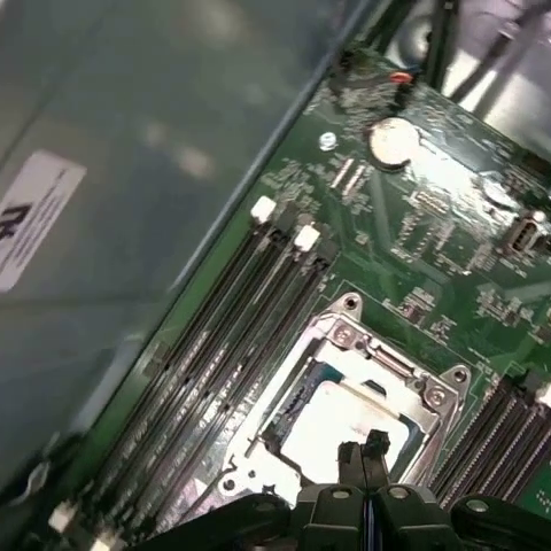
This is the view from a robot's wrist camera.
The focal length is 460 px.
Is the round coin battery more than 10 millimetres wide, edge to edge? Write 1 for yes and 0 for no.
1

Depth to the round coin battery, please.
roughly 191 millimetres

Estimate the camera's range to the cpu.
roughly 189 millimetres

